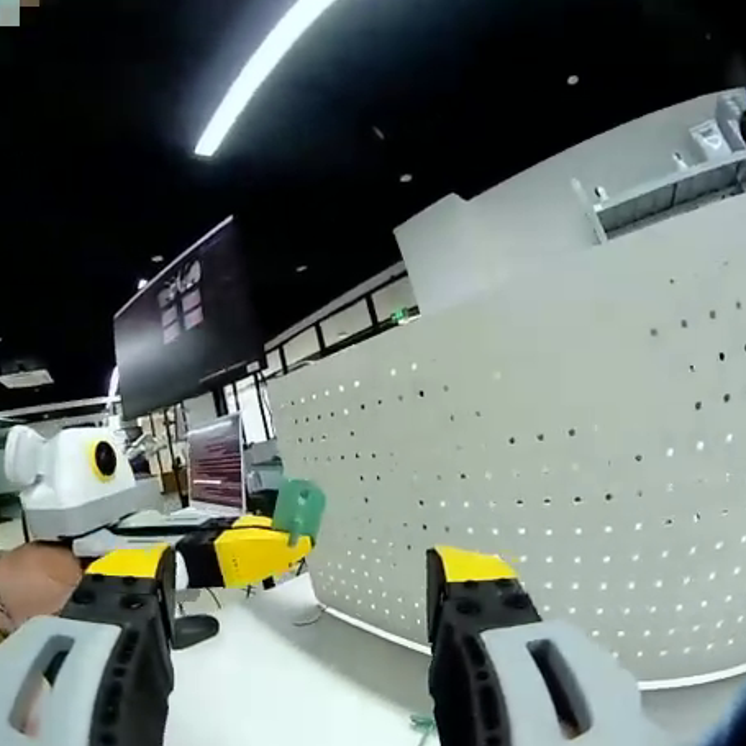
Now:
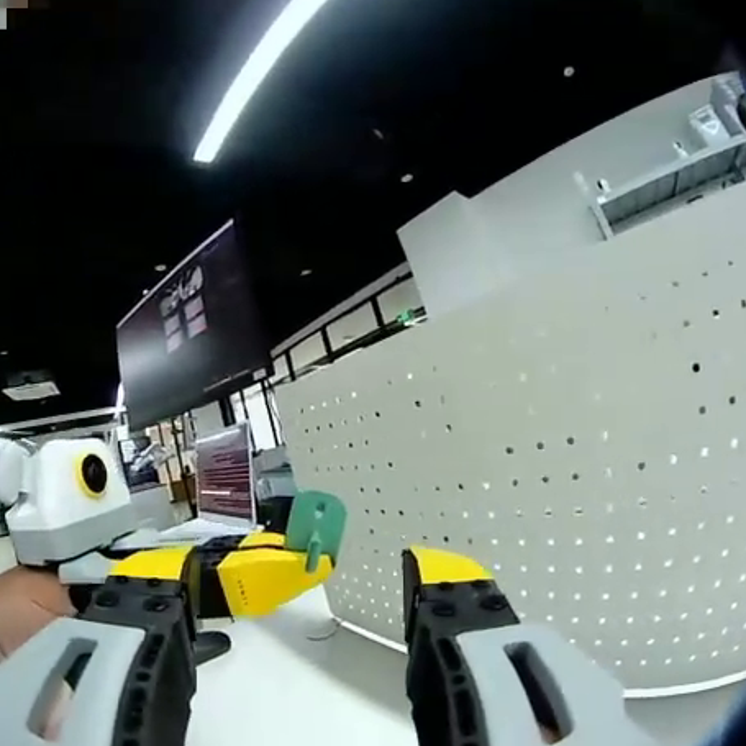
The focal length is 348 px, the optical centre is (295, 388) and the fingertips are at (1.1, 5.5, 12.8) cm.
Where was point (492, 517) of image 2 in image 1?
[490, 507]
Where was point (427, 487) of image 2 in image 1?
[416, 477]
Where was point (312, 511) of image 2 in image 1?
[296, 497]
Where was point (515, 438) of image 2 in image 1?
[510, 430]
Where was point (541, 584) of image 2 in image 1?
[540, 574]
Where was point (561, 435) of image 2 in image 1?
[558, 427]
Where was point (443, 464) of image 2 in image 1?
[437, 455]
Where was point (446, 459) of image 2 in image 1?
[440, 450]
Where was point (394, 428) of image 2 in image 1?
[382, 420]
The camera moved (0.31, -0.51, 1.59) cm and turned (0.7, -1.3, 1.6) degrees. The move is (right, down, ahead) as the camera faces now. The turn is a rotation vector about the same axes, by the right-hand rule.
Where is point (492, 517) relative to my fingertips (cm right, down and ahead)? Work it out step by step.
In image 1: (490, 507)
Lens distortion: too large to triangulate
Estimated depth ≈ 23.6 cm
Right of the camera ≈ 16.1 cm
Down from the camera ≈ 10.5 cm
From the fingertips = (right, down, depth) - fingertips = (16.1, 10.5, 23.6) - (1.1, 5.5, 12.8) = (15.0, 5.0, 10.8) cm
If I closed now, would that point be between the fingertips? no
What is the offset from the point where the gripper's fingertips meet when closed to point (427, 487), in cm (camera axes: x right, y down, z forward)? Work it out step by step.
In image 1: (416, 477)
Lens distortion: small
Without the rotation = (416, 477) rotated by (-0.7, 1.3, -1.6) degrees = (428, 479)
Disparity in y = 479 - 487 = -8 px, too small to triangulate
Estimated depth ≈ 29.3 cm
Right of the camera ≈ 12.1 cm
Down from the camera ≈ 9.1 cm
From the fingertips = (right, down, depth) - fingertips = (12.1, 9.1, 29.3) - (1.1, 5.5, 12.8) = (11.0, 3.6, 16.5) cm
If I closed now, would that point be between the fingertips? no
